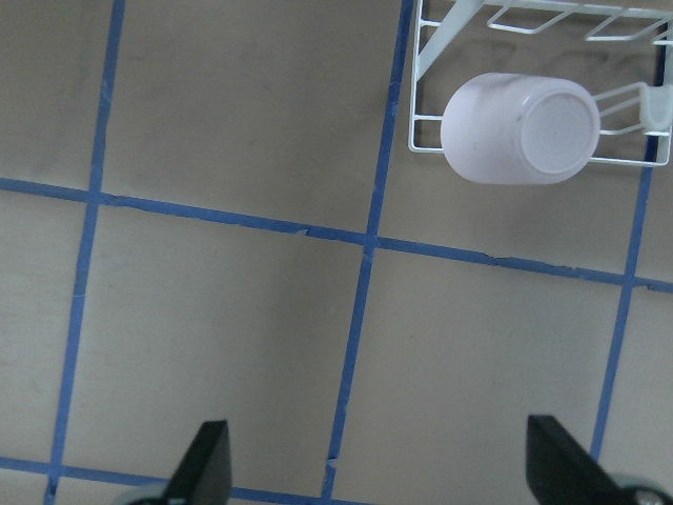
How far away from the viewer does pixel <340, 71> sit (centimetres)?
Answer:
Maybe 41.5 centimetres.
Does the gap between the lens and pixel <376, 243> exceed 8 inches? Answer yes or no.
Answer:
Yes
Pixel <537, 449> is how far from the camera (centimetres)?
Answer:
13.7 centimetres or so.
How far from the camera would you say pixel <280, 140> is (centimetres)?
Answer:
I'd estimate 41.7 centimetres.
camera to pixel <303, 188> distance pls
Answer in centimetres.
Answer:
Depth: 42.1 centimetres.
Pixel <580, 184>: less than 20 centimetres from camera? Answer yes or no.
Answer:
No
